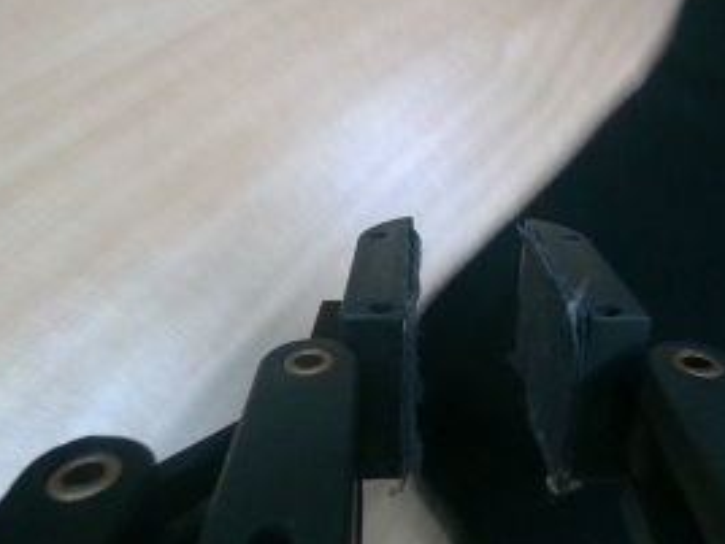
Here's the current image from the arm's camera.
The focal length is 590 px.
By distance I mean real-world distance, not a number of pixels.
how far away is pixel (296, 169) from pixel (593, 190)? My estimate is 85 millimetres.
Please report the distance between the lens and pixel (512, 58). Looks like 184 millimetres.
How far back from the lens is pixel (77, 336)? Pixel (77, 336) sits about 145 millimetres away.
